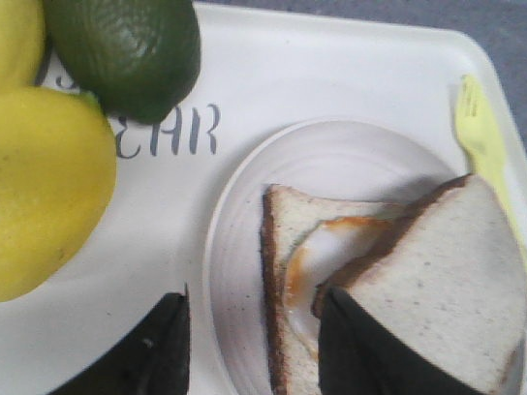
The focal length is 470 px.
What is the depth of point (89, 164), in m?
0.17
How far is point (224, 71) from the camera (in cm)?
27.9
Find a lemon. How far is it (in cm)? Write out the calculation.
Position in the image: (30, 152)
Endpoints: (29, 86), (29, 290)
Size in pixels = 290 − 86 = 204 px
True size ≈ 7.5 cm
Depth = focal length × true size / size in pixels = 470 × 7.5 / 204 = 17.3 cm
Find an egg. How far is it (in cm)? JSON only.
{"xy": [342, 239], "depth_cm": 24.2}
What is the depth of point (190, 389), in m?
0.22
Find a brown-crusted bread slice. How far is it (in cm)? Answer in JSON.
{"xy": [443, 281], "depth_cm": 22.7}
